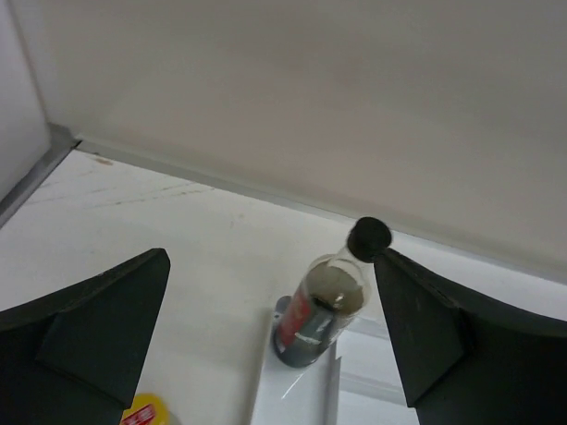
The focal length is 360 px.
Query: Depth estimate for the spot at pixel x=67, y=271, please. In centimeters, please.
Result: 46 centimeters
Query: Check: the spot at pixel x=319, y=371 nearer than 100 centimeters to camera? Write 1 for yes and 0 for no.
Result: 1
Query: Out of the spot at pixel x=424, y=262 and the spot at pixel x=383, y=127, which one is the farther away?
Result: the spot at pixel x=424, y=262
